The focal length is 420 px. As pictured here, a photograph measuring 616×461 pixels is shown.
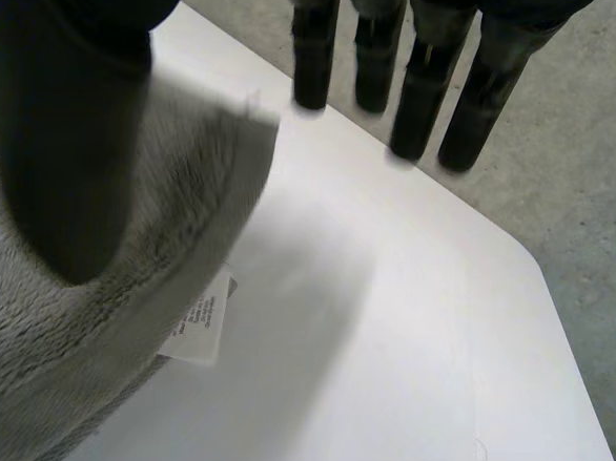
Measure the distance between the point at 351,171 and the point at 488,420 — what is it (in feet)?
0.840

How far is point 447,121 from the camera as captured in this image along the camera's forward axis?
537 mm

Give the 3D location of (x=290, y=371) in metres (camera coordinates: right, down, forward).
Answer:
(-0.008, 0.064, 0.188)

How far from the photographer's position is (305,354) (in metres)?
0.200

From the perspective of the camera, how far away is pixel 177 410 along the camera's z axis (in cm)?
14.7

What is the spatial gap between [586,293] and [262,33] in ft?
1.870

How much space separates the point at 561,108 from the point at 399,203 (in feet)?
0.813

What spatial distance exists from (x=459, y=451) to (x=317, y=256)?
132 mm

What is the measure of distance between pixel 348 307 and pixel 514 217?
0.411m

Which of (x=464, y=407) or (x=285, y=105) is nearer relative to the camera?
(x=464, y=407)

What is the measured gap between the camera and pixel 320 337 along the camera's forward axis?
0.213 metres

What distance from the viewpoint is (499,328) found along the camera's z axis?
335 mm

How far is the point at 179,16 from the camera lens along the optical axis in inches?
20.69

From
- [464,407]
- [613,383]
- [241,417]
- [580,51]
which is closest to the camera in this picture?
[241,417]

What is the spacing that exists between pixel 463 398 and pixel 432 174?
37.9 cm

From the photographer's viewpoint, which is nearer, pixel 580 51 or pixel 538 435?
pixel 538 435

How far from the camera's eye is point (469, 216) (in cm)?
52.2

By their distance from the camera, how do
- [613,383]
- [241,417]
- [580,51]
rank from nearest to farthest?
[241,417], [580,51], [613,383]

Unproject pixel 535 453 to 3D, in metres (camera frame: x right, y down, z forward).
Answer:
(0.136, 0.133, 0.246)

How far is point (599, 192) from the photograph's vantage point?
0.517 meters

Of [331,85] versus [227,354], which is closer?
[227,354]

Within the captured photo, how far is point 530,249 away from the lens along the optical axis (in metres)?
0.570

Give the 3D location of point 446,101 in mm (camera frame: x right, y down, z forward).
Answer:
(175, -164, 527)
